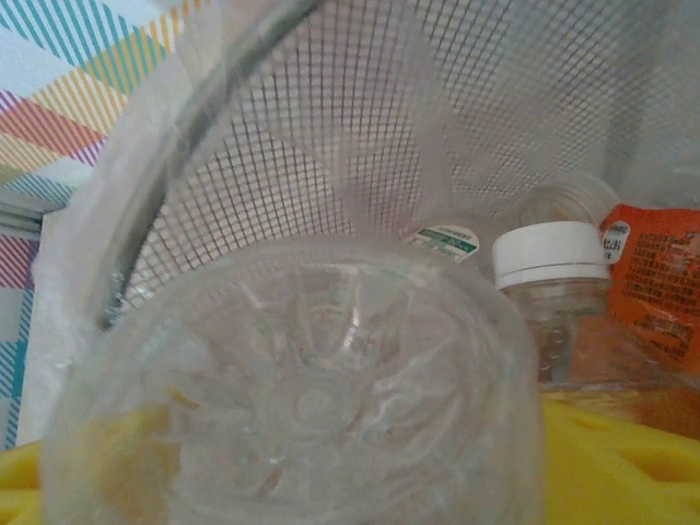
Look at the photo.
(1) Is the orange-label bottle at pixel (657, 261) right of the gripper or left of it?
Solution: right
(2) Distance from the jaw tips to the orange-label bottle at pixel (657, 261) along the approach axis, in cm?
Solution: ~5.6 cm
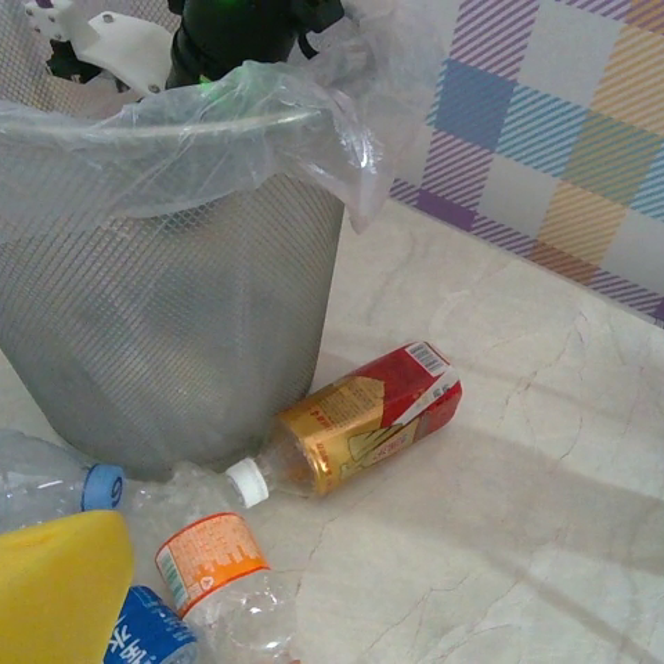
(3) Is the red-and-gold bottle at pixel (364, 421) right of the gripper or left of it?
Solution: left
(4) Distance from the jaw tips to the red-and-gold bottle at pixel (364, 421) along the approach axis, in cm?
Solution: ~24.7 cm
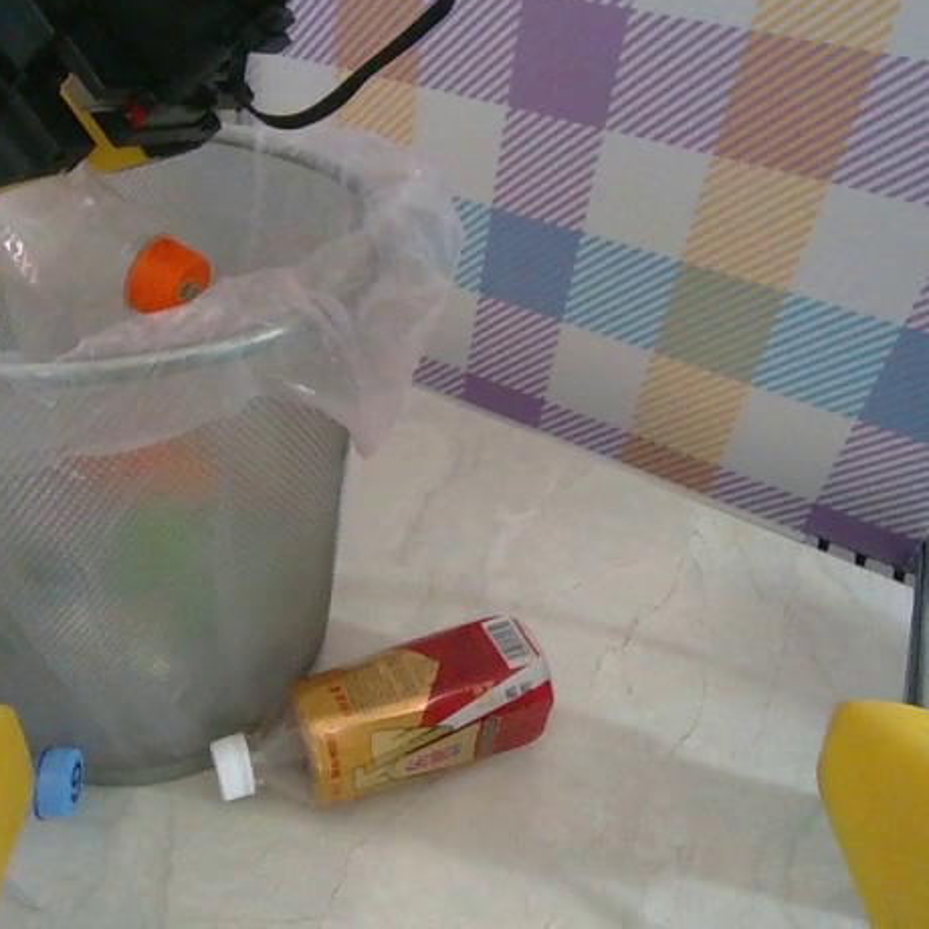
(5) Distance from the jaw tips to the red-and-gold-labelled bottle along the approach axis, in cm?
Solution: ~24.0 cm
